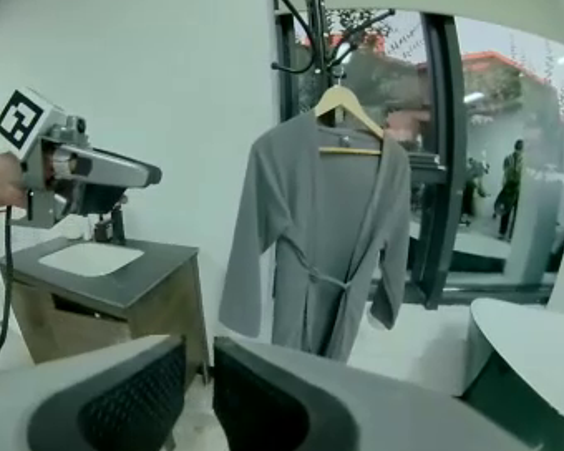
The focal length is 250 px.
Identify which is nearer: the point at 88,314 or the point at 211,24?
the point at 88,314

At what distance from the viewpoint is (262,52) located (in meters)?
0.779

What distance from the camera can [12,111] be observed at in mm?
143

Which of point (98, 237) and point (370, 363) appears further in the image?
point (370, 363)

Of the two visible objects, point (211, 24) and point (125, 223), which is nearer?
point (211, 24)

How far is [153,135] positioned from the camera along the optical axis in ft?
2.853

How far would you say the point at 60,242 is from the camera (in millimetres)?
847

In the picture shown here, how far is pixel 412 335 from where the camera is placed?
1070 millimetres

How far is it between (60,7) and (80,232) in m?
1.258

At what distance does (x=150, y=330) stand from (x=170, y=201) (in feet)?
1.693

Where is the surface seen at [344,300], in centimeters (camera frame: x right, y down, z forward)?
(16.5, 19.4, 66.7)

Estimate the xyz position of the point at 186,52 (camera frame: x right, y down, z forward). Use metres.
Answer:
(-0.323, -0.666, 0.779)

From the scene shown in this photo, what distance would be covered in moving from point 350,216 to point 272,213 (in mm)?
219

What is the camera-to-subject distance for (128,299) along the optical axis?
572 millimetres

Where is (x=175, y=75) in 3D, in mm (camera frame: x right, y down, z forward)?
(-380, -584, 803)

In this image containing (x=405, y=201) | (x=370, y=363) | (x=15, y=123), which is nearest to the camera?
(x=15, y=123)

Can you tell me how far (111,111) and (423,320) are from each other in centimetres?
169.9

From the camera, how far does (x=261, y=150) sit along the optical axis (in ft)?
1.782

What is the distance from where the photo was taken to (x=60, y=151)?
0.186 metres

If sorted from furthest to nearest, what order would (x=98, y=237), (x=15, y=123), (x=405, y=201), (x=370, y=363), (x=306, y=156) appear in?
(x=370, y=363), (x=98, y=237), (x=405, y=201), (x=306, y=156), (x=15, y=123)

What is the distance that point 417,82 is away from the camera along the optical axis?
102.1cm

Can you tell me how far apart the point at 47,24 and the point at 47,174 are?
1514mm

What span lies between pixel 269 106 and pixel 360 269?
59.5 centimetres
